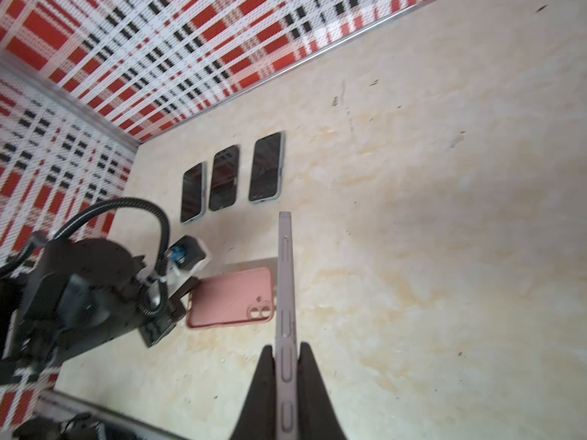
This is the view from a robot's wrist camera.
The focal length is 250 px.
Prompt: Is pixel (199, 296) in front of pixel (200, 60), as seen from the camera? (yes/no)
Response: Yes.

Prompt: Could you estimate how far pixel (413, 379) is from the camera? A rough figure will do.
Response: The z-distance from the camera to pixel (413, 379) is 294 millimetres.

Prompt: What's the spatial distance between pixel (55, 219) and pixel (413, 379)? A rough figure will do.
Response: distance from pixel (55, 219) to pixel (413, 379) is roughly 928 millimetres

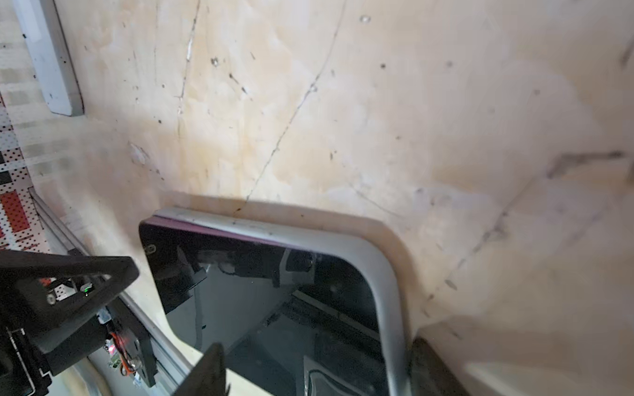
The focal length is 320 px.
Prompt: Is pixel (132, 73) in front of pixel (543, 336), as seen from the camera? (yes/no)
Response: No.

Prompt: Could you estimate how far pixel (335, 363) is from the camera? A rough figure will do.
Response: The z-distance from the camera to pixel (335, 363) is 106 millimetres.

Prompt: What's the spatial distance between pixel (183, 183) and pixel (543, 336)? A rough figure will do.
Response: distance from pixel (183, 183) to pixel (543, 336) is roughly 152 millimetres

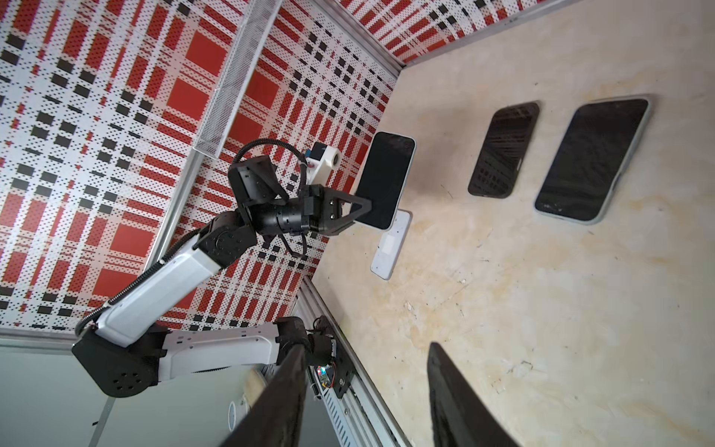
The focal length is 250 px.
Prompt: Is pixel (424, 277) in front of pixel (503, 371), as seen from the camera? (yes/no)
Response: No.

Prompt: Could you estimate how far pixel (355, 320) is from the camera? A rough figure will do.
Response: The z-distance from the camera to pixel (355, 320) is 582 millimetres.

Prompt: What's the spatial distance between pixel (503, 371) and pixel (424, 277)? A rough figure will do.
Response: distance from pixel (503, 371) to pixel (424, 277) is roughly 179 millimetres

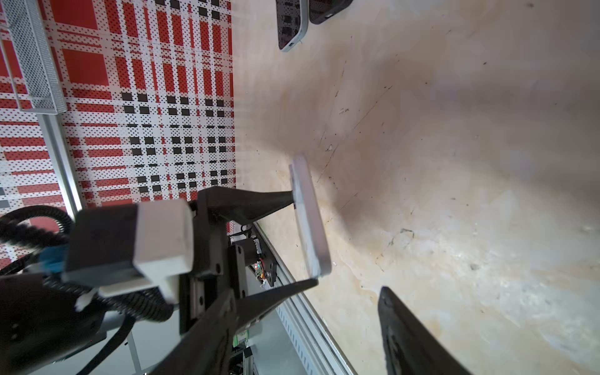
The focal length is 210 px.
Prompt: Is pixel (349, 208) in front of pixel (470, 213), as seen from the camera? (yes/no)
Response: No.

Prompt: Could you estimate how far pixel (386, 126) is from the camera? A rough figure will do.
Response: The z-distance from the camera to pixel (386, 126) is 190 millimetres.

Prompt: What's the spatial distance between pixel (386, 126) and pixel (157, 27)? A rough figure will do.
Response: distance from pixel (386, 126) to pixel (157, 27) is roughly 677 millimetres

